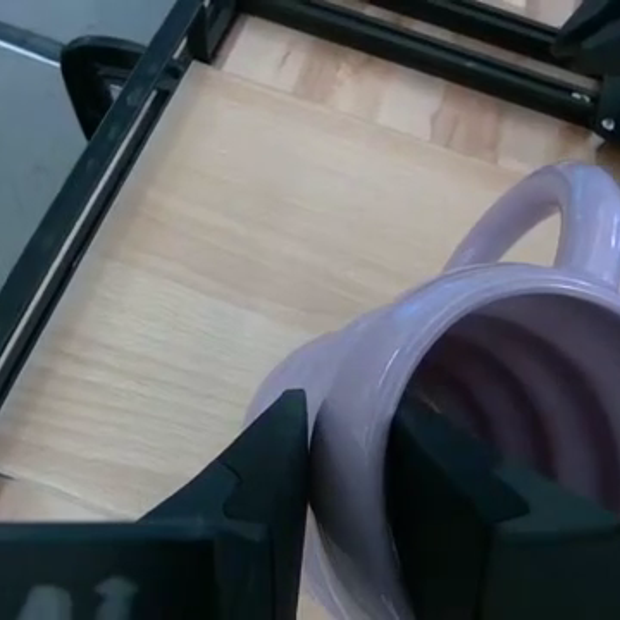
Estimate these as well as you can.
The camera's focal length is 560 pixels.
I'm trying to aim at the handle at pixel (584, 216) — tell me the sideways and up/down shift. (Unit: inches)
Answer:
2.1 in right; 1.4 in up
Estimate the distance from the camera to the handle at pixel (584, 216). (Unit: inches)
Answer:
4.6 in
